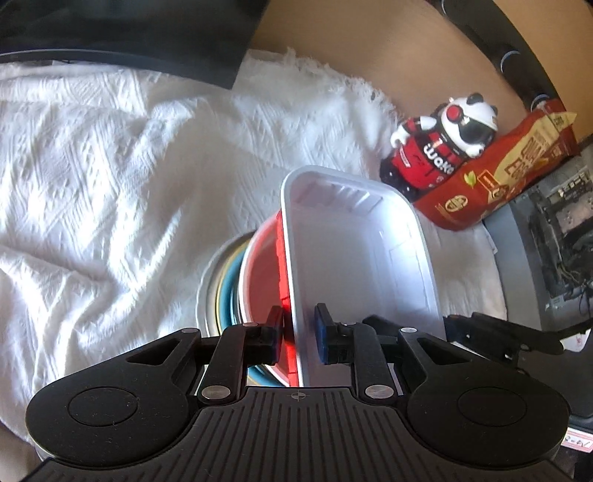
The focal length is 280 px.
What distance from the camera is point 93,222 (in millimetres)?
215

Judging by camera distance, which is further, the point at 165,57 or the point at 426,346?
the point at 165,57

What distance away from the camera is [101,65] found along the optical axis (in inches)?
8.58

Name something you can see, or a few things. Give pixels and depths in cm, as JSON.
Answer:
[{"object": "white tray", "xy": [356, 252], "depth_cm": 19.4}]

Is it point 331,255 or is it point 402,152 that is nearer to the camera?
point 331,255

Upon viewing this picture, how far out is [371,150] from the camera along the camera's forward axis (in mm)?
470

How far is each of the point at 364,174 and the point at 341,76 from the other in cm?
16.7

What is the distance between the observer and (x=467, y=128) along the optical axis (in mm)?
327

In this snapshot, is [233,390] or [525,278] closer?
[233,390]

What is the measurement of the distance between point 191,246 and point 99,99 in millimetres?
214

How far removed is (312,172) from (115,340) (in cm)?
22.1

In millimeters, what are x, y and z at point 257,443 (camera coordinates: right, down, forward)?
(-8, 40, 45)

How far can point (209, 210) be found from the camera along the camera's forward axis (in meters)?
0.30

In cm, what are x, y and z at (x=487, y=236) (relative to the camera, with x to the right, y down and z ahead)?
(45.6, -1.7, 56.0)

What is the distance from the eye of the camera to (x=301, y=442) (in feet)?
0.15

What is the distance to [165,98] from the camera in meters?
0.27

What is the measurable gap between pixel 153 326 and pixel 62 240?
0.13 m

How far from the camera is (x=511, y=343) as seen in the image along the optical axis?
13.7 cm
